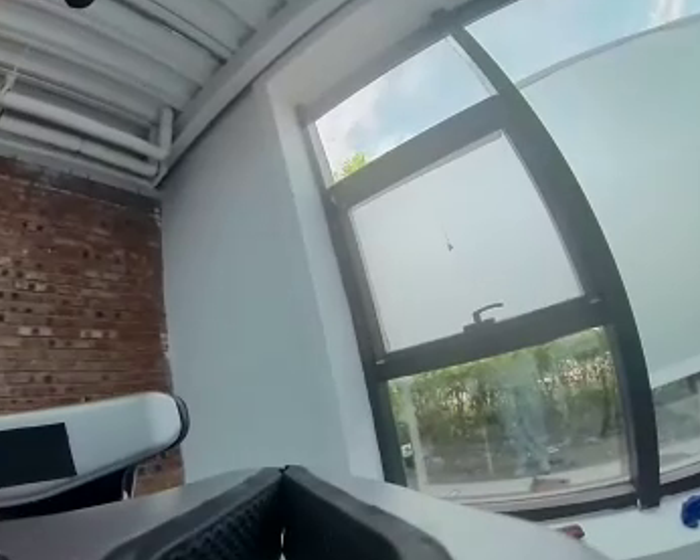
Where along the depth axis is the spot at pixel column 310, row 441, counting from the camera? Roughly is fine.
103 centimeters, roughly.
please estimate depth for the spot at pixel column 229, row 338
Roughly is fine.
The camera is 135 centimeters from the spot at pixel column 229, row 338.
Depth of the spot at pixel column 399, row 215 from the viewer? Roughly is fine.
Its depth is about 141 centimeters.
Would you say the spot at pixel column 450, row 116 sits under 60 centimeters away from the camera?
no
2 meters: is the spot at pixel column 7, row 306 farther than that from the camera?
no
